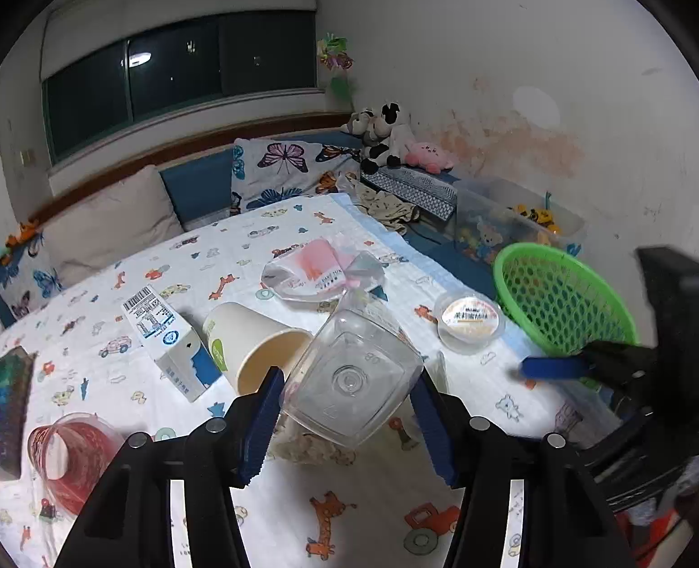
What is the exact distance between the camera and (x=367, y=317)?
0.11 m

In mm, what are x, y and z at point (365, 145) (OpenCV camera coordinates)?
(83, -716, 1320)

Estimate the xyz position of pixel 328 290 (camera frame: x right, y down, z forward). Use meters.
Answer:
(-0.021, 0.007, 0.269)

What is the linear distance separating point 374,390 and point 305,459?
0.09 m

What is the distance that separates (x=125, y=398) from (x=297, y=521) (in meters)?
0.20

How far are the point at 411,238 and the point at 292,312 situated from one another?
2.695 feet

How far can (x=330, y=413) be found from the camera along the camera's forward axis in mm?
103

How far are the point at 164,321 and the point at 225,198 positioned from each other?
1046 mm

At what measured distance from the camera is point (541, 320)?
443 millimetres

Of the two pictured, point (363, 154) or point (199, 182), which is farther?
point (363, 154)

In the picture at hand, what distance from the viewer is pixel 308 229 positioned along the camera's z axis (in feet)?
1.45

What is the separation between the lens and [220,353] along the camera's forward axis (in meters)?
0.19

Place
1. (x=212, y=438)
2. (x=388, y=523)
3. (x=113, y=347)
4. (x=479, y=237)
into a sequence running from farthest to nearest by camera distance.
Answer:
(x=479, y=237), (x=113, y=347), (x=388, y=523), (x=212, y=438)

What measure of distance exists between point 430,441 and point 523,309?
18.86 inches

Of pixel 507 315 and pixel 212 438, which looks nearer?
pixel 212 438

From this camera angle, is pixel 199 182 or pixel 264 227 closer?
pixel 264 227

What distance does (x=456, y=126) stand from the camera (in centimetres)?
102.2

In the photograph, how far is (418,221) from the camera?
45.07 inches

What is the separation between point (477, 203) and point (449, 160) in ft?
1.48

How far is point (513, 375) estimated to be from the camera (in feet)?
0.71

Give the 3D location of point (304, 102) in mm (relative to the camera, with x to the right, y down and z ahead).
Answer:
(-313, -1315, 1680)

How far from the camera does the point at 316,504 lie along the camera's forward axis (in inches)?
5.50

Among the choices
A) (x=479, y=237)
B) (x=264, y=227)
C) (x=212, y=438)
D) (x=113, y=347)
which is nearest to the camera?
(x=212, y=438)
